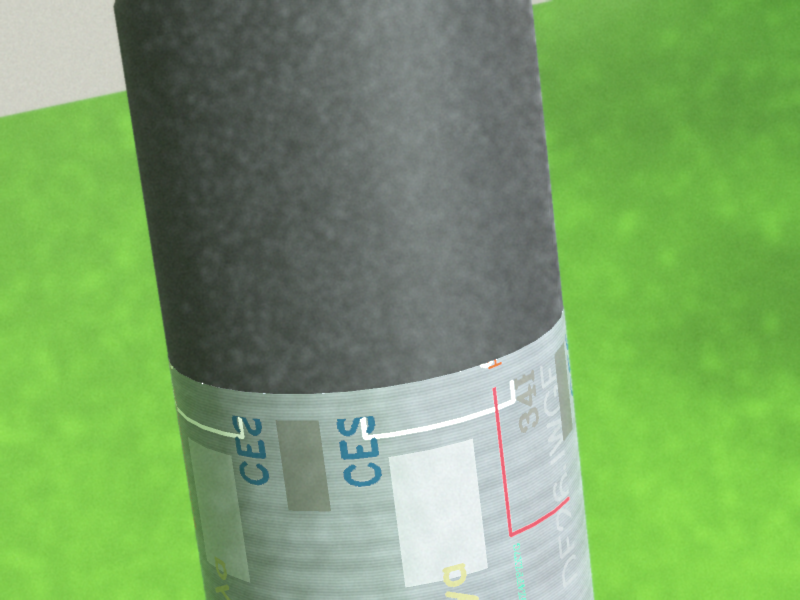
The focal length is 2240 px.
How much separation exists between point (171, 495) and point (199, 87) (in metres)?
2.14

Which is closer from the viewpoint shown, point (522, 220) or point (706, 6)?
point (522, 220)

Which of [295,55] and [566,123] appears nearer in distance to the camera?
[295,55]

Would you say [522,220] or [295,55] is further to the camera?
[522,220]

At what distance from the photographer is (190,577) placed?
91.54 inches

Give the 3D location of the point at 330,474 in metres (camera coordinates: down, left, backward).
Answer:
(0.036, 0.014, -0.460)

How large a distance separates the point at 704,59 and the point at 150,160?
13.776 feet

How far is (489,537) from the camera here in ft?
1.54

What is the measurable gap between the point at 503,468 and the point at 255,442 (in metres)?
0.05

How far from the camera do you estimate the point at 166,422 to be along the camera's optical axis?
2.81 metres

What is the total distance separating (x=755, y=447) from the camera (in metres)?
2.49

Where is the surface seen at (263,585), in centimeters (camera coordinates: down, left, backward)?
(6.1, 2.9, -47.6)

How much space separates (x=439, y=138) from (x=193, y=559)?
1963mm

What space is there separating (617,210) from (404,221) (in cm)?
310.1

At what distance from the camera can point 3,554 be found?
244.8 cm

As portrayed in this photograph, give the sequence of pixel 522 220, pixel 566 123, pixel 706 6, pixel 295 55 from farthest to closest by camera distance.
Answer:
1. pixel 706 6
2. pixel 566 123
3. pixel 522 220
4. pixel 295 55

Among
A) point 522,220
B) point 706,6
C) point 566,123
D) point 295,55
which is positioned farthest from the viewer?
point 706,6

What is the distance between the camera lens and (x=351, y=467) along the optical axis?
459mm

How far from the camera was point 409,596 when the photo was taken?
18.39 inches

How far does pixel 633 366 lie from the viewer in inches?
110.16

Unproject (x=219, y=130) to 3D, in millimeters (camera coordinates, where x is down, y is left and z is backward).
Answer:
(-34, 36, -445)

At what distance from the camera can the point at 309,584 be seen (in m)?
0.47

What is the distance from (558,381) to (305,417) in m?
0.06
